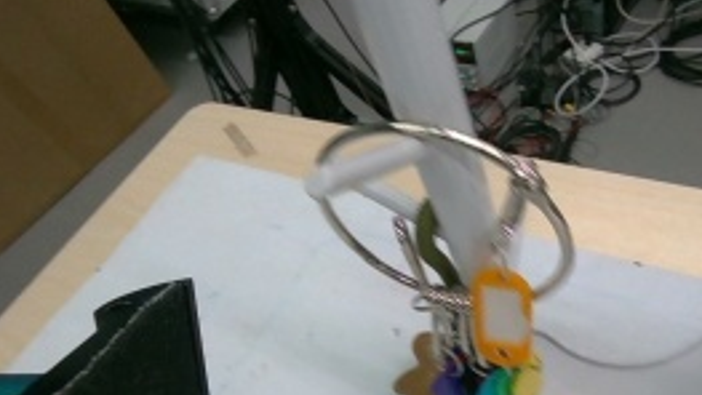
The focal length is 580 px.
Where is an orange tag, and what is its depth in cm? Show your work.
Pixel: (500, 289)
Edges: (476, 317), (529, 317)
Size in the image = 529 - 476 = 53 px
Actual size ≈ 1.9 cm
Distance from the camera = focal length · actual size / size in the image = 580 · 1.9 / 53 = 20.8 cm
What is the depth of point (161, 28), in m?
2.093
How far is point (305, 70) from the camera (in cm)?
135.0
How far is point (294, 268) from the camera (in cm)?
41.2
